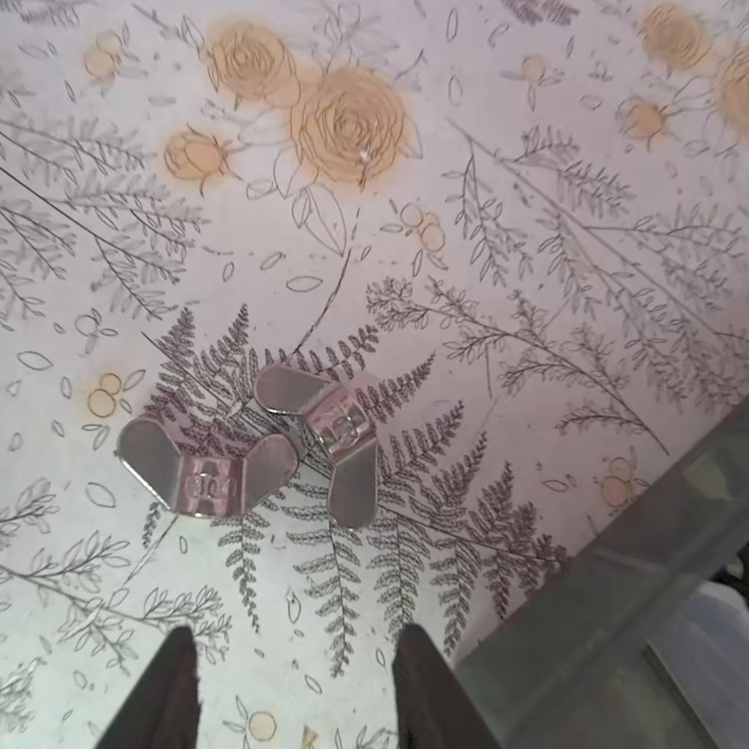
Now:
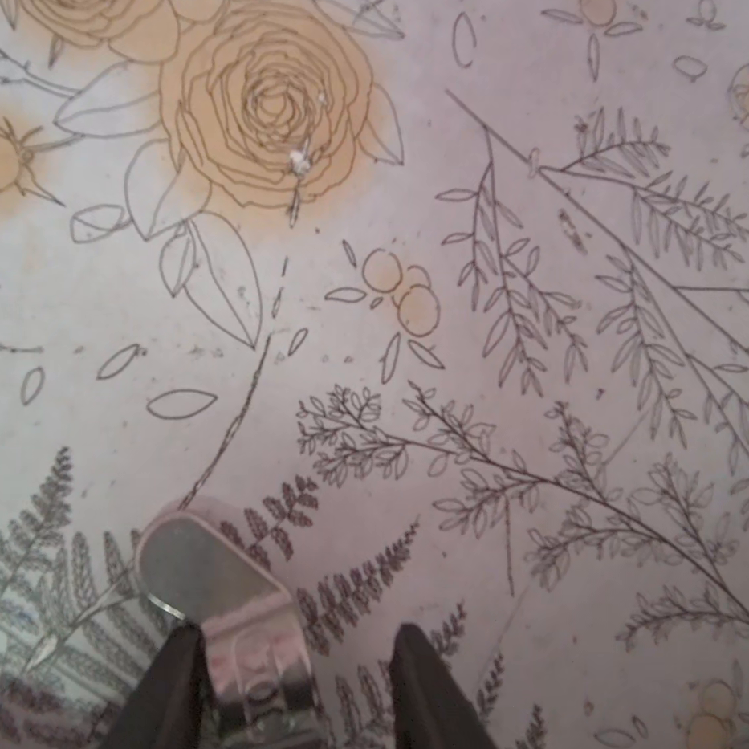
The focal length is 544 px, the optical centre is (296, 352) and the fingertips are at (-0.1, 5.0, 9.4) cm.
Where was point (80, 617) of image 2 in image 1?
[253, 392]
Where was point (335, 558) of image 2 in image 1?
[388, 370]
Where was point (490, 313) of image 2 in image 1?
[474, 240]
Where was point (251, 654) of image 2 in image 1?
[332, 409]
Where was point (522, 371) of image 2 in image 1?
[493, 272]
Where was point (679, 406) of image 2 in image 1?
[590, 295]
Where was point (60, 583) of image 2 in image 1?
[243, 374]
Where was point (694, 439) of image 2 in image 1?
[600, 315]
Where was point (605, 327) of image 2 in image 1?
[543, 249]
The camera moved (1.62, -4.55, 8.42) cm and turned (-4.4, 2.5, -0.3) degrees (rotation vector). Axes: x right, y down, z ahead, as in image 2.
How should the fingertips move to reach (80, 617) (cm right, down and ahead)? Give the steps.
In image 1: (253, 392)
Lens distortion: small
Corrected for the turn = (253, 392) rotated by (4.4, -2.5, 0.3) degrees = (229, 350)
Disparity in y = 350 - 617 = -267 px
Pixels from centre = 350 - 352 = -2 px
Depth = (focal length * move down - pixels from centre * move ahead) / disparity = (544 * (-4.55) - (-2) * 8.42) / (-267) = (-2475.2 - (-16.84)) / (-267) = -2458.36 / (-267) = 9.2 cm
Right of the camera ≈ -3.7 cm
Down from the camera ≈ 4.2 cm
Offset = (right, down, depth) - fingertips = (-3.7, 4.2, 9.2) - (-0.1, 5.0, 9.4) = (-3.6, -0.8, -0.2) cm
Between the fingers? maybe
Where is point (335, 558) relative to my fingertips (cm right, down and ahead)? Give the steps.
In image 1: (388, 370)
Lens distortion: small
Corrected for the turn = (388, 370) rotated by (4.4, -2.5, 0.3) degrees = (364, 329)
Disparity in y = 329 - 558 = -229 px
Pixels from centre = 329 - 352 = -23 px
Depth = (focal length * move down - pixels from centre * move ahead) / disparity = (544 * (-4.55) - (-23) * 8.42) / (-229) = (-2475.2 - (-193.66)) / (-229) = -2281.54 / (-229) = 10.0 cm
Right of the camera ≈ 0.7 cm
Down from the camera ≈ 3.5 cm
Offset = (right, down, depth) - fingertips = (0.7, 3.5, 10.0) - (-0.1, 5.0, 9.4) = (0.8, -1.5, 0.6) cm
Between the fingers? maybe
